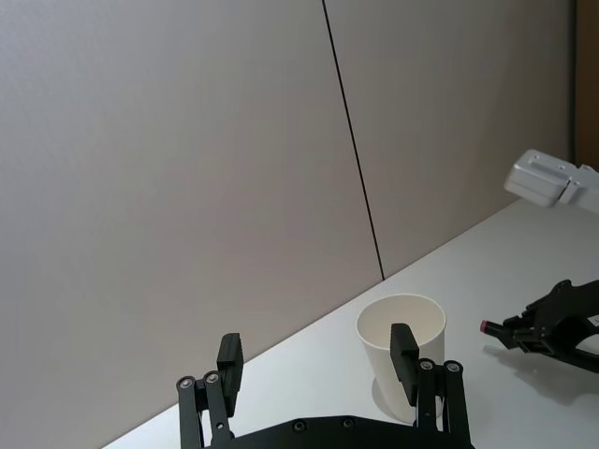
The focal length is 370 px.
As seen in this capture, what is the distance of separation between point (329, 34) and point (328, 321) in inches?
16.56

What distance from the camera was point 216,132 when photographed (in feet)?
1.508

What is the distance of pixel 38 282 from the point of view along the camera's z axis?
395 millimetres

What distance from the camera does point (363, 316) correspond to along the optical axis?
1.249 ft

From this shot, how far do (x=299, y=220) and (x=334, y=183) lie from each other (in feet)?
0.258

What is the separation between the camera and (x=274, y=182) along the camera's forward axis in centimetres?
51.1

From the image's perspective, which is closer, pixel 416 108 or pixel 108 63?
pixel 108 63

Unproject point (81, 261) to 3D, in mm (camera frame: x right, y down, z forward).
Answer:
(-247, 48, 413)

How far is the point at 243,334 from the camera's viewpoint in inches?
21.01

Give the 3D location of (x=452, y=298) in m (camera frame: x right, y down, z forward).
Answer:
(0.225, 0.119, 0.546)

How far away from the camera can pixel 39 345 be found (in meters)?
0.406

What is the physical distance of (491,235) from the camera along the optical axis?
689 millimetres

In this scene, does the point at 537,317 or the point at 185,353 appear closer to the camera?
the point at 537,317

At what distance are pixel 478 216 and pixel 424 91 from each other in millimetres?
291

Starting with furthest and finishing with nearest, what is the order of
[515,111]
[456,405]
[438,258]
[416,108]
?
[515,111] → [438,258] → [416,108] → [456,405]

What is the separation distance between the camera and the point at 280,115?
0.495m

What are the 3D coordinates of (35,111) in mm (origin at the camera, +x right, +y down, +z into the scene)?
(-267, -107, 366)

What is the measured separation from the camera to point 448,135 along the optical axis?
652 millimetres

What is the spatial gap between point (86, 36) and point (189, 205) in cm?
20.8

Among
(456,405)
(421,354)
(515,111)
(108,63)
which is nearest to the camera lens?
(456,405)

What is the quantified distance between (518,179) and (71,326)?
479 millimetres

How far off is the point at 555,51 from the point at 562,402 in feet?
2.300
